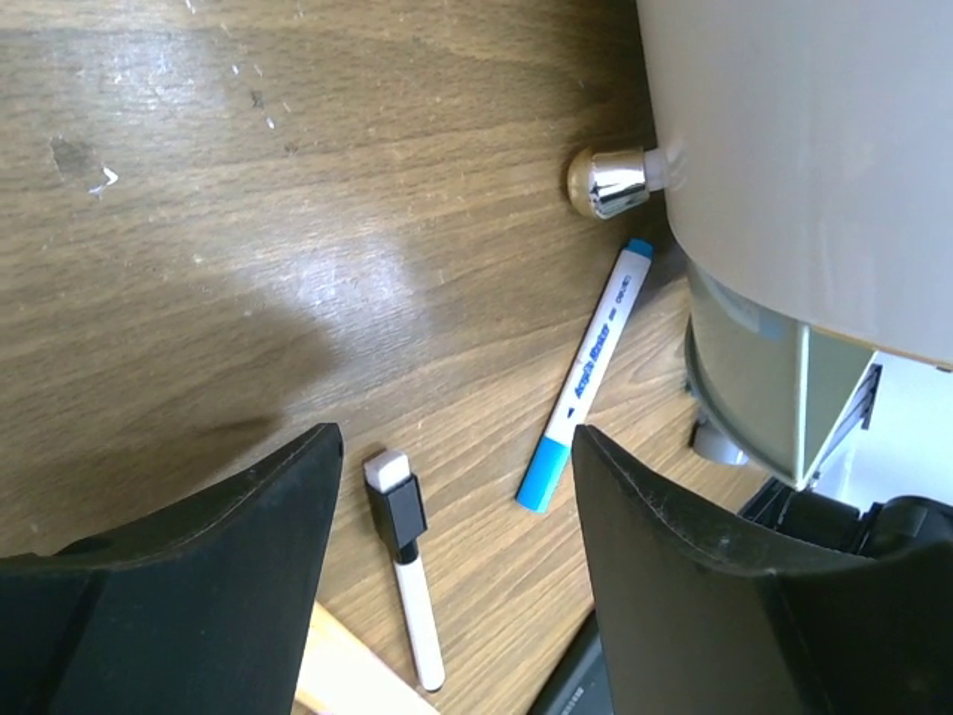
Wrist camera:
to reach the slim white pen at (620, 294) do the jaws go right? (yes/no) yes
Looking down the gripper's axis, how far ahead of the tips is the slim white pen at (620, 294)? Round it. 0.10 m
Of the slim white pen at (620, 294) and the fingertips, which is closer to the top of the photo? the slim white pen at (620, 294)
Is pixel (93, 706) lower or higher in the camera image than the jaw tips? lower
